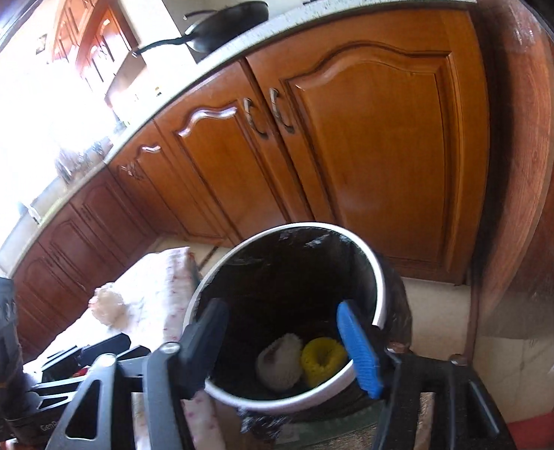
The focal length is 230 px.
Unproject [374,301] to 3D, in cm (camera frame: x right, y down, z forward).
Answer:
(8.4, 6.4, 17.6)

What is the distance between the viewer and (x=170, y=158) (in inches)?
31.67

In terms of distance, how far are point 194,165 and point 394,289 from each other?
2.480 feet

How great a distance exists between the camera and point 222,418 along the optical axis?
0.19 m

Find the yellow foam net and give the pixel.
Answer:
(323, 359)

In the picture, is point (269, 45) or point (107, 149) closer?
point (269, 45)

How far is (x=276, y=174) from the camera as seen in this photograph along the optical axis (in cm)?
61.3

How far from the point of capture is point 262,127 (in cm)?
52.2

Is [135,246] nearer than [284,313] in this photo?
No

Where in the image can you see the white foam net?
(279, 364)

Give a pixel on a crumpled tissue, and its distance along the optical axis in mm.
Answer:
(107, 305), 307 mm

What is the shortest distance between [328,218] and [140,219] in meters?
1.44

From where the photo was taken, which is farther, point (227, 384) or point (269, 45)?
point (269, 45)

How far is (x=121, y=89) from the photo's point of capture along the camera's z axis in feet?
4.29

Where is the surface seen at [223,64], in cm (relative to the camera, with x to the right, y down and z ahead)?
(-12.3, -37.0, 42.6)

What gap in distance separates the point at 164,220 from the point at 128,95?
1.27 metres

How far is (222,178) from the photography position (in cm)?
74.8

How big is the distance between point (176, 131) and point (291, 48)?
493 millimetres

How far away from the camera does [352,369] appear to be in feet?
0.42

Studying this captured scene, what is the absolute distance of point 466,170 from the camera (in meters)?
0.33

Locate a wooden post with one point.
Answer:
[519,211]
